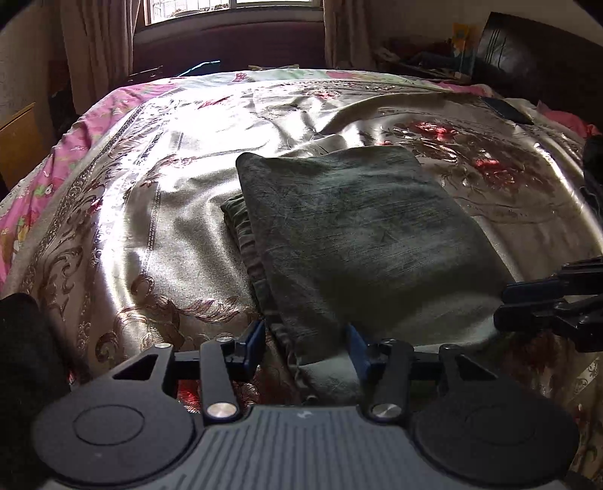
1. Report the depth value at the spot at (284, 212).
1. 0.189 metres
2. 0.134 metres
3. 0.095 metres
1
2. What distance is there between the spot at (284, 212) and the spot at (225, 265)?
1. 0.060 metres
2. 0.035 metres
1
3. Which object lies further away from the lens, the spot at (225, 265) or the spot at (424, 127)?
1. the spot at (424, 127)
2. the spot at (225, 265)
1
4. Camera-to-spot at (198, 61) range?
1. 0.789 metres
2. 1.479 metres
2
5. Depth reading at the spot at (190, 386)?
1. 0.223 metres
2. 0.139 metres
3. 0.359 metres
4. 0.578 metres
2
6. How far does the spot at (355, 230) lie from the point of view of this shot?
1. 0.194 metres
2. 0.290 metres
1
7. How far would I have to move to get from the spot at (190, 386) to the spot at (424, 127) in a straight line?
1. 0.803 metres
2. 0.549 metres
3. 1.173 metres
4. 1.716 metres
2
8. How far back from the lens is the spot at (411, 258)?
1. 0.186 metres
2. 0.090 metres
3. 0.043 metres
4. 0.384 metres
1
